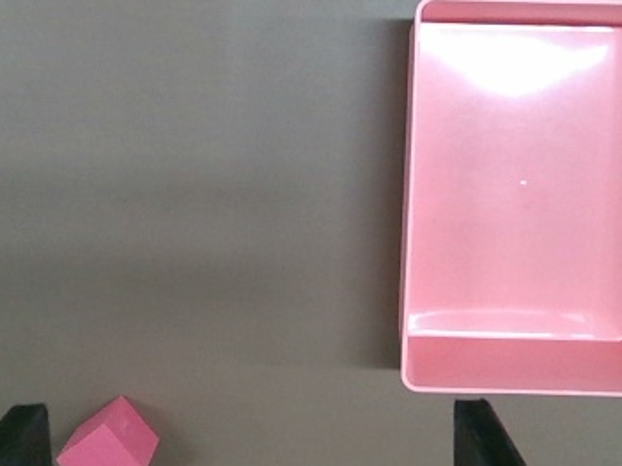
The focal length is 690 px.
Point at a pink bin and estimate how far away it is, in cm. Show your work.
Pixel: (564, 116)
Opposite edges: (554, 392), (570, 1)
Apparent size = √((570 − 554)² + (392 − 1)²) = 391 px
Physical size ≈ 32.6 cm
Depth = focal length × physical size ÷ apparent size = 690 × 32.6 ÷ 391 = 57.5 cm
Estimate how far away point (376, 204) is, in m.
0.65
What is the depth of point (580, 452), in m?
0.67
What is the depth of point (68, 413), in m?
0.68
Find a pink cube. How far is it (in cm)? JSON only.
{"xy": [110, 447], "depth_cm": 61.3}
